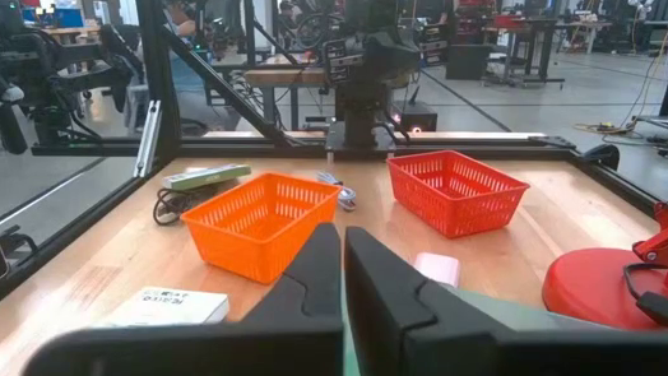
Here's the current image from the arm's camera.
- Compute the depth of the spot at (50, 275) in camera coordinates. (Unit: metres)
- 0.408 metres
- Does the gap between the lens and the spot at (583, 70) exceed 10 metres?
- No
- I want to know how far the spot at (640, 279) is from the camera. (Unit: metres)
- 0.373 metres
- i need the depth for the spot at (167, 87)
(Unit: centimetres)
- 72.6 centimetres
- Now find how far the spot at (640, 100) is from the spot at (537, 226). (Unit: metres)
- 4.572 metres
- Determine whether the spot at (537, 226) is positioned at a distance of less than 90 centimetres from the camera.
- Yes
